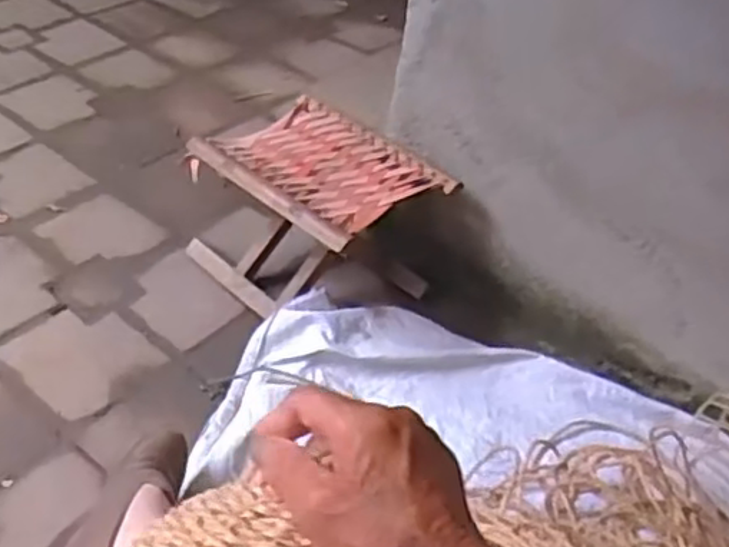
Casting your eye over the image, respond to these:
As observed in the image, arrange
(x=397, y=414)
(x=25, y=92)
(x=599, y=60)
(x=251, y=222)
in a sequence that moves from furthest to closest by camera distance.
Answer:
(x=25, y=92) > (x=251, y=222) > (x=599, y=60) > (x=397, y=414)

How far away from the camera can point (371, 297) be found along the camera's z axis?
1442 millimetres

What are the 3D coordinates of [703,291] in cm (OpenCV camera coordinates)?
(45.4, 2.3, 122.2)

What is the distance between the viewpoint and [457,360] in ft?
4.34

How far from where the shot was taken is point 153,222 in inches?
58.34

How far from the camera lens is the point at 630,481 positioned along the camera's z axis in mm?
1191

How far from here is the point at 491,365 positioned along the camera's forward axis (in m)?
1.33

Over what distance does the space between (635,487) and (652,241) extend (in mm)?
334

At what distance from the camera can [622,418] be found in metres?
1.30

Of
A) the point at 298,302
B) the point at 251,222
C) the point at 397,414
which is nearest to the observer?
the point at 397,414

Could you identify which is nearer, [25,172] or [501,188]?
[501,188]

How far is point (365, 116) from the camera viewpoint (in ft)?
5.88

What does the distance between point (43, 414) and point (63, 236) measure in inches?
15.38

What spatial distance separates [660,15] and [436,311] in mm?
588

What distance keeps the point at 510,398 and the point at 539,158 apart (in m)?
0.36

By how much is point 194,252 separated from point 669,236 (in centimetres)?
72.0

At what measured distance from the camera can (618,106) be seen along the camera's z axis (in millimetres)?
1156

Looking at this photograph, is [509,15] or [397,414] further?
[509,15]

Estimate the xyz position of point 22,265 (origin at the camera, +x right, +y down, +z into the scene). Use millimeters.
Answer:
(-565, -12, 1323)

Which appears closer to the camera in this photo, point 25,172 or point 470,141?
point 470,141

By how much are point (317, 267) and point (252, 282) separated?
0.13 meters

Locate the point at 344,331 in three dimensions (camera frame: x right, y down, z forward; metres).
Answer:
(-0.033, 0.087, 1.279)

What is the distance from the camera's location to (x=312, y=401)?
15.73 inches
